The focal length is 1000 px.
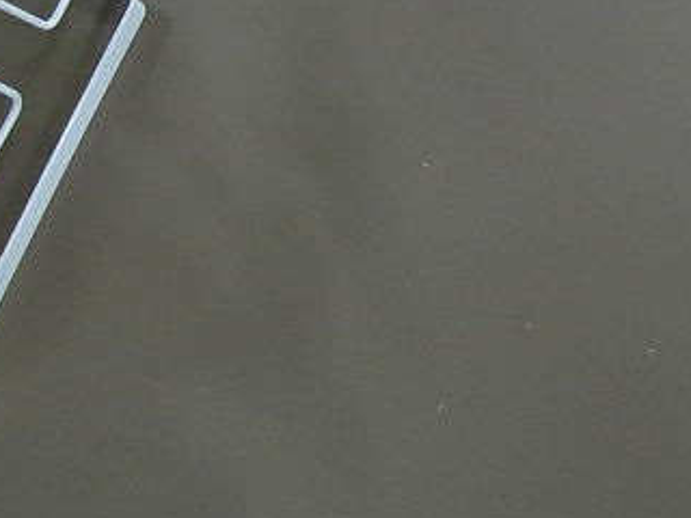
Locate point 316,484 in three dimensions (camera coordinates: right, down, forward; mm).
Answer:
(-11, 86, 395)

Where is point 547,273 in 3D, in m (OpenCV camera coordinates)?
(0.080, 0.006, 0.392)

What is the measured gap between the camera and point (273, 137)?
41.1 cm

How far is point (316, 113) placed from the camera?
40.9 cm

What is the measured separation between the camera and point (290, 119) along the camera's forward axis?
410 millimetres

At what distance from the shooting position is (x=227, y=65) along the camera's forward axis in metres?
0.416

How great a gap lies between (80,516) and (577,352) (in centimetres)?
20.0

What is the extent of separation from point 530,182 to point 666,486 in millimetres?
128

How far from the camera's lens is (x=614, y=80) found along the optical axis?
396mm

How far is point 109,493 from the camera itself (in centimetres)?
40.4

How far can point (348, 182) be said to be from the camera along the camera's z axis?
0.405m

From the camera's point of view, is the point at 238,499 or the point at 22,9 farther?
the point at 22,9

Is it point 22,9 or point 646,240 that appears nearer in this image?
point 646,240

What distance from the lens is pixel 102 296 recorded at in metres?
0.412

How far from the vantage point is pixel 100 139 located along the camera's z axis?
0.419m

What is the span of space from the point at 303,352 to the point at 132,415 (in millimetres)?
70

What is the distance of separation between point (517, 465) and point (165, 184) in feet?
0.584

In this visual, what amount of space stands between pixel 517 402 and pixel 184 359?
0.131m

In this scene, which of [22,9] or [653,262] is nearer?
[653,262]

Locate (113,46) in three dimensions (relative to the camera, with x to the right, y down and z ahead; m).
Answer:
(-0.093, -0.086, 0.411)
